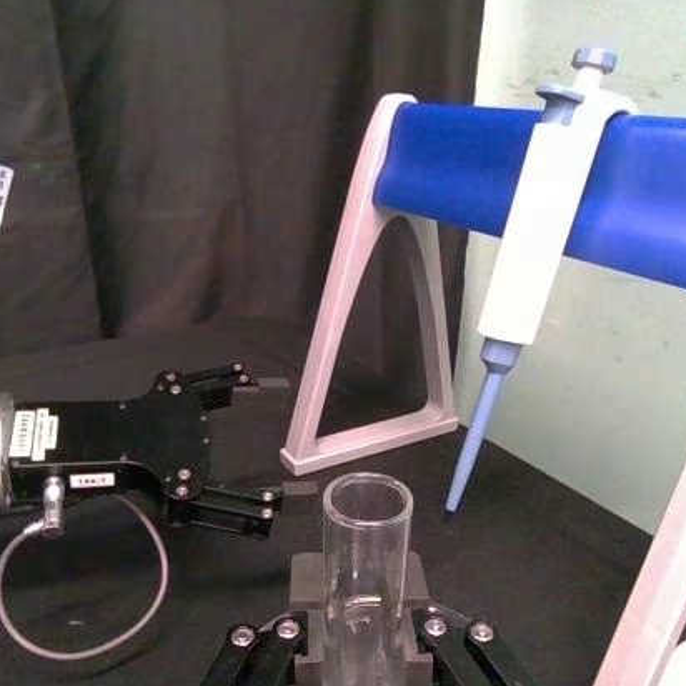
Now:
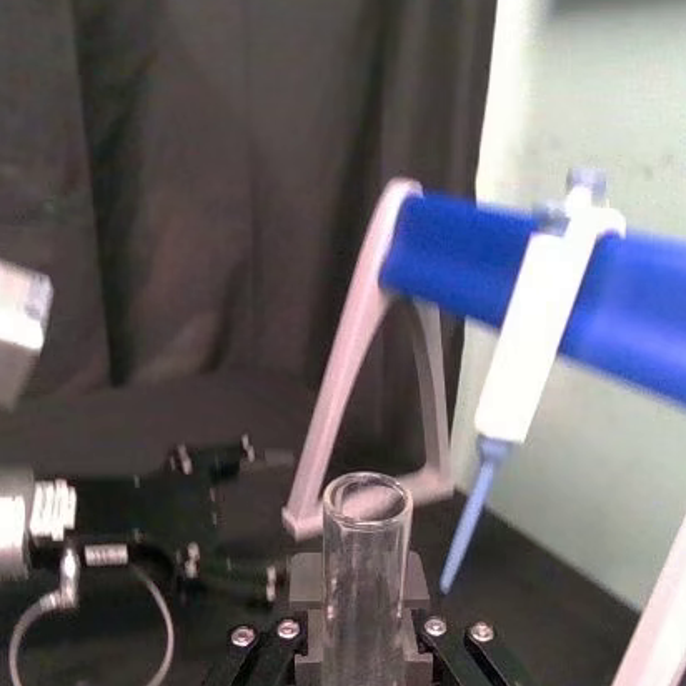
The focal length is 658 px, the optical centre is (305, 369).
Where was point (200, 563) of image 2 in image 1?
[192, 485]
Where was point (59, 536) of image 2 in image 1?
[39, 458]
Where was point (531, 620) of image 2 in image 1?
[540, 548]
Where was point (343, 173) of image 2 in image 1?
[334, 110]
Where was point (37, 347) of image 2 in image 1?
out of view
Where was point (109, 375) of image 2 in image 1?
[99, 328]
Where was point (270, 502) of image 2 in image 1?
[268, 442]
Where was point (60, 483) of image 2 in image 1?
[42, 411]
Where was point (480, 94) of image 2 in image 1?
[475, 22]
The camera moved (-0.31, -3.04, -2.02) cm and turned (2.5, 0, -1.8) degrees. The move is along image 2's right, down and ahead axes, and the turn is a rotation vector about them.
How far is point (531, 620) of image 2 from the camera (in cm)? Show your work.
In image 1: (540, 548)
Lens distortion: small
Without the rotation = (540, 548) rotated by (-2.5, 0, 1.8) degrees = (537, 587)
Shift in y = 587 − 620 = -33 px
Pixels from centre = 587 − 369 = 218 px
Depth = (focal length × move down − pixels from centre × move ahead) ÷ shift = (658 × (-3.04) − 218 × (-2.02)) ÷ (-33) = (-2000.32 − (-440.36)) ÷ (-33) = -1559.96 ÷ (-33) = 47.3 cm
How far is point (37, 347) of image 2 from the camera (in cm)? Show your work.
In image 1: out of view, so can't triangulate
Depth ≈ 24.7 cm
